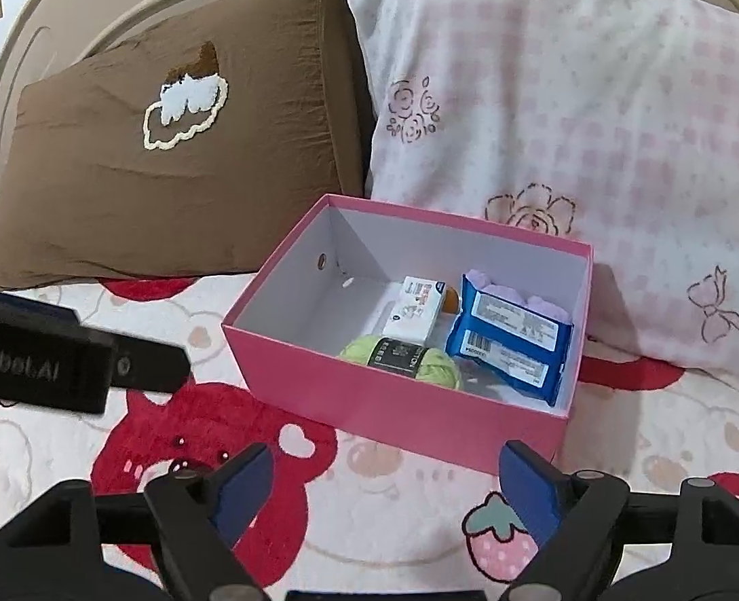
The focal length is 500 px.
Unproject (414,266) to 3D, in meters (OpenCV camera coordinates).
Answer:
(0.049, -0.037, 0.553)

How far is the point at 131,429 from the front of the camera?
45.7 centimetres

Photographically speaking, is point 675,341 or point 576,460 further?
point 675,341

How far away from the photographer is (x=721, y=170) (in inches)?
15.04

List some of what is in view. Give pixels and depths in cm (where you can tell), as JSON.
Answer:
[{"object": "blue packet", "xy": [513, 335], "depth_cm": 44.9}, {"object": "black band", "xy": [401, 356]}, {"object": "pink checked pillow", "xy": [623, 138], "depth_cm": 42.0}, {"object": "brown pillow", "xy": [169, 166], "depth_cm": 57.4}, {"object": "pink box", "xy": [387, 410], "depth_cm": 39.2}, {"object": "small white carton", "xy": [418, 305], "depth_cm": 47.8}]

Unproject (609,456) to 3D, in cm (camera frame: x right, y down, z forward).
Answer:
(21.4, 13.6, 39.8)

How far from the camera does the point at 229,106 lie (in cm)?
53.4

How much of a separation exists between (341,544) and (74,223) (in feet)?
1.80

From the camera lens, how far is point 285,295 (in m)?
0.50

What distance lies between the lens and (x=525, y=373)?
0.45 m

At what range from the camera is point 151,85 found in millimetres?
579

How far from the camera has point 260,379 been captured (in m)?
0.44

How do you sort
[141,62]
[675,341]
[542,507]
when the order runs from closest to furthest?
[542,507]
[675,341]
[141,62]

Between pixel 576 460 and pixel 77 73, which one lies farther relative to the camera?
pixel 77 73

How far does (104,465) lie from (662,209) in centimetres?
59.8

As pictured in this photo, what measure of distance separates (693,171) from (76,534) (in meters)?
0.51

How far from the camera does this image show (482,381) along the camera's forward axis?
0.47m

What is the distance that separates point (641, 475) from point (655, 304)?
171 mm
